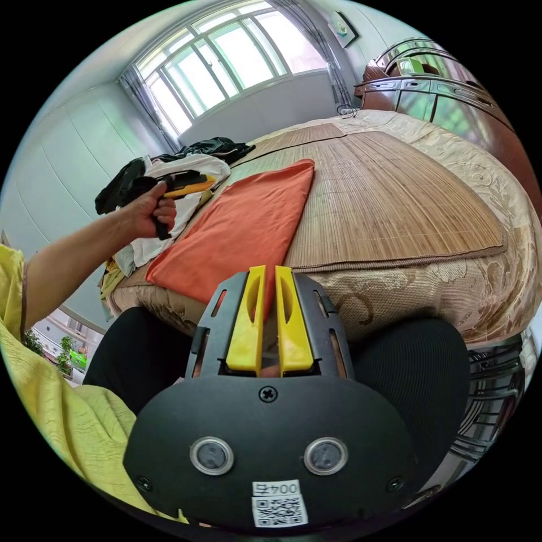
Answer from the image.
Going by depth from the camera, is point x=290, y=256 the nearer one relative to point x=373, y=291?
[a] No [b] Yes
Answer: a
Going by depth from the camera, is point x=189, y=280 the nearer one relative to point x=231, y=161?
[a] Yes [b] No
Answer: a
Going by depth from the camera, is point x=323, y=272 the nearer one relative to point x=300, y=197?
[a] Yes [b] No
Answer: a
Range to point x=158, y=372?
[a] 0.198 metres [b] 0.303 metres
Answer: b
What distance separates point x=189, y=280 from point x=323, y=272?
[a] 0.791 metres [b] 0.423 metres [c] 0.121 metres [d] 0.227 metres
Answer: d
